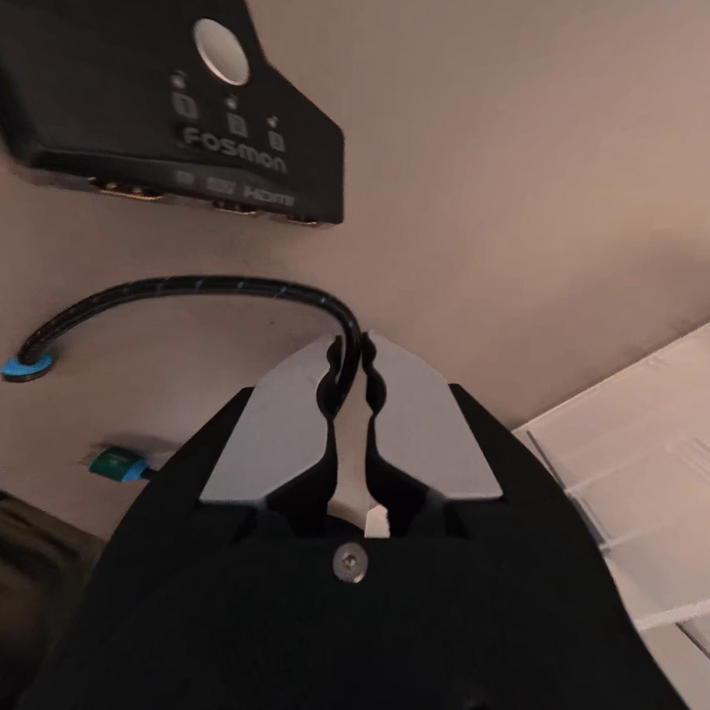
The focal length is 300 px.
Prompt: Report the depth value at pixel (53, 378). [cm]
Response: About 19.0 cm from the camera.

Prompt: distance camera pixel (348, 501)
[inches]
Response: The depth is 9.0 in.

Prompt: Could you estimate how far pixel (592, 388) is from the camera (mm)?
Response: Around 168 mm.

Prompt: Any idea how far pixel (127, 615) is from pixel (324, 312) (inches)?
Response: My estimate is 5.1 in.

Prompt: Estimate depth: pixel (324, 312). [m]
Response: I'd estimate 0.159 m.

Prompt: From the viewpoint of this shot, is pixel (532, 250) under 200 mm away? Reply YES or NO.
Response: YES

